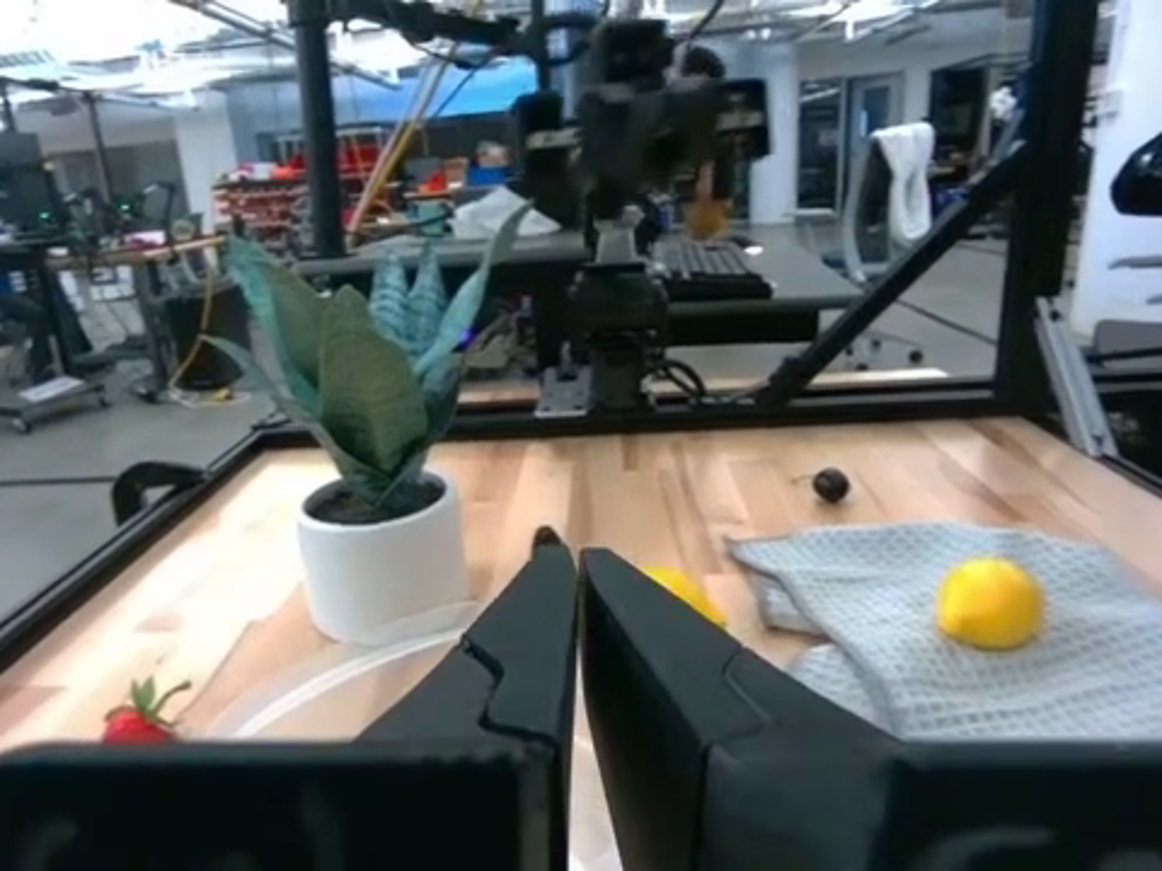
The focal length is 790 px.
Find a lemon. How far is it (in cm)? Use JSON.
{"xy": [988, 596], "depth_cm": 36.1}
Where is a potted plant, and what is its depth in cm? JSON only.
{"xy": [369, 359], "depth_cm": 37.9}
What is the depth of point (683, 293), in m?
0.99
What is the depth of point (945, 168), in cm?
414.7
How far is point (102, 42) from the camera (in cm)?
445.6
